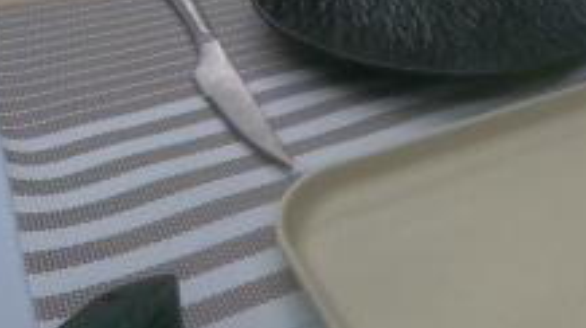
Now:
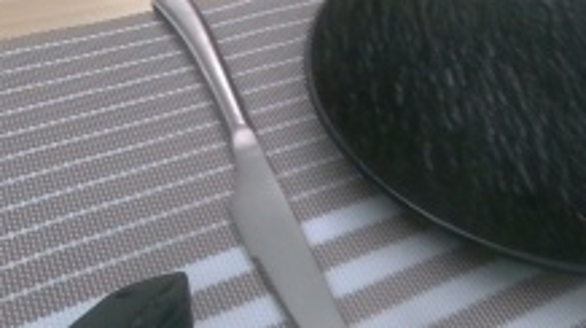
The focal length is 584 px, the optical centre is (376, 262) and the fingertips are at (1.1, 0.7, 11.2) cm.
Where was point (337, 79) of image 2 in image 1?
out of view
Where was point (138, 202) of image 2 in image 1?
[128, 78]
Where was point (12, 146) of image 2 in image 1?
[40, 53]
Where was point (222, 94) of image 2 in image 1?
[191, 18]
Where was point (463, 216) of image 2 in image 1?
[371, 54]
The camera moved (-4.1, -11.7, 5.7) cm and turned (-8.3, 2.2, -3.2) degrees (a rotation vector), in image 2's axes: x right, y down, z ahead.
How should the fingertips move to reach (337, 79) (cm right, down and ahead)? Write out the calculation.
Same point in image 1: out of view, so can't triangulate
Depth by eye ≈ 22.7 cm
Right of the camera = (x - centre x) * depth / focal length = (337 - 376) * 22.7 / 584 = -1.5 cm
Down from the camera = (y - centre y) * depth / focal length = (79 - 262) * 22.7 / 584 = -7.1 cm
Offset = (right, down, depth) - fingertips = (-1.5, -7.1, 22.7) - (1.1, 0.7, 11.2) = (-2.6, -7.8, 11.5) cm
Between the fingers? no
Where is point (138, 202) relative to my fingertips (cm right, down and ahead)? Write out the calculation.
Same point in image 1: (128, 78)
Lens distortion: small
Corrected for the turn = (128, 78) rotated by (8.3, -2.2, 3.2) degrees = (99, -40)
Shift in y = -40 - 202 = -242 px
Pixels from centre = -40 - 262 = -302 px
Depth = (focal length * move down - pixels from centre * move ahead) / shift = (584 * (-11.7) - (-302) * 5.7) / (-242) = (-6832.8 - (-1721.4)) / (-242) = -5111.4 / (-242) = 21.1 cm
Right of the camera = (x - centre x) * depth / focal length = (138 - 376) * 21.1 / 584 = -8.6 cm
Down from the camera = (y - centre y) * depth / focal length = (202 - 262) * 21.1 / 584 = -2.2 cm
Offset = (right, down, depth) - fingertips = (-8.6, -2.2, 21.1) - (1.1, 0.7, 11.2) = (-9.7, -2.9, 9.9) cm
Between the fingers? no
